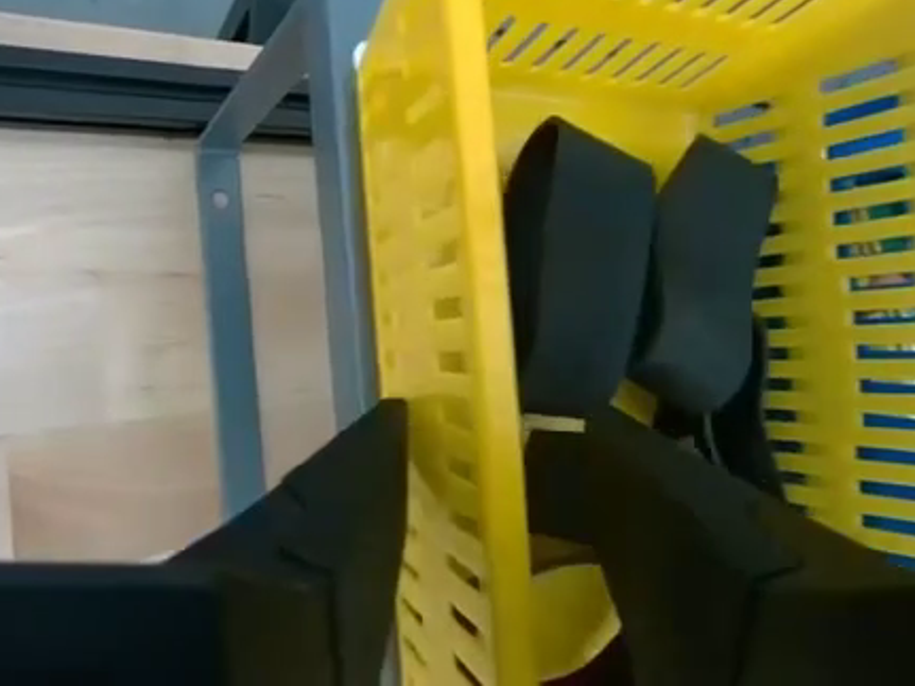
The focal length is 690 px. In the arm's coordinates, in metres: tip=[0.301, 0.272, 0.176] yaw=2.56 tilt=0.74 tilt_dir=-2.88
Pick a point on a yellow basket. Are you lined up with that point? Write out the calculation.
Yellow basket: pixel (769, 37)
Spot straight below the gripper: (220, 429)
Error right in the picture ≈ 0.078 m
Error up in the picture ≈ 0.089 m
Picture right, in the arm's axes = (cos(yaw), sin(yaw)) = (cos(2.56), sin(2.56)) = (-0.836, 0.549)
Picture up, in the arm's axes = (-sin(yaw), cos(yaw)) = (-0.549, -0.836)
Move = error right × picture right + error up × picture up = 0.078 × (-0.836, 0.549) + 0.089 × (-0.549, -0.836) = (-0.114, -0.032) m
Goal = tip + move = (0.301, 0.272) + (-0.114, -0.032) = (0.187, 0.240) m
Length of the move = √((-0.114)² + (-0.032)²) = 0.118 m
Lined up (within 0.02 m)? 0.118 ≥ 0.02, so no
